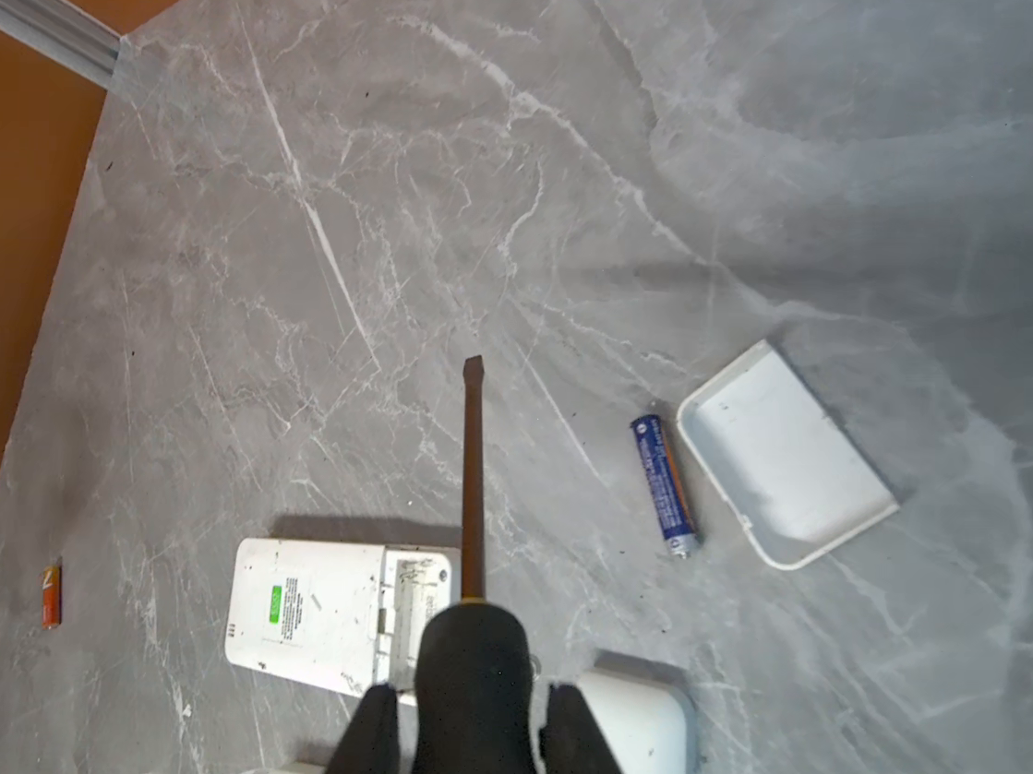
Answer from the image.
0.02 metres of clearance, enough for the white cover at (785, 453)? no
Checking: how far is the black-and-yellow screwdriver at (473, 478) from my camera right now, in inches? 5.7
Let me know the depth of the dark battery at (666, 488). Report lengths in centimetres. 19.8
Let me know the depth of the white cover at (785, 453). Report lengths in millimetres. 187
